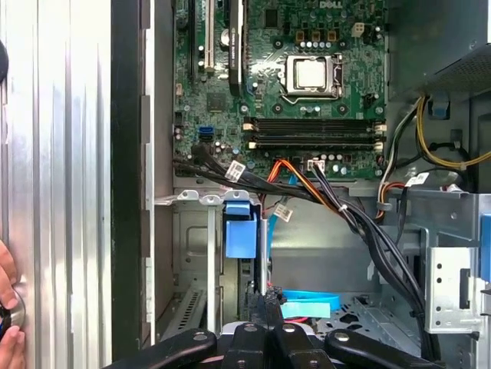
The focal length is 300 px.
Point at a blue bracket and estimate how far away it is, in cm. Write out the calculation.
Position in the image: (241, 231)
Endpoints: (241, 201), (241, 257)
Span in the image = 257 - 201 = 56 px
Physical span ≈ 4.0 cm
Depth = focal length · physical span / span in the image = 300 · 4.0 / 56 = 21.4 cm
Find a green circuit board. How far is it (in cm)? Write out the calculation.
Position in the image: (281, 28)
Endpoints: (176, 89), (384, 89)
Span in the image = 384 - 176 = 208 px
Physical span ≈ 24.3 cm
Depth = focal length · physical span / span in the image = 300 · 24.3 / 208 = 35.0 cm
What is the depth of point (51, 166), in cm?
36.8
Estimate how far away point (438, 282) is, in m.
0.21
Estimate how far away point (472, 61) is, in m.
0.24
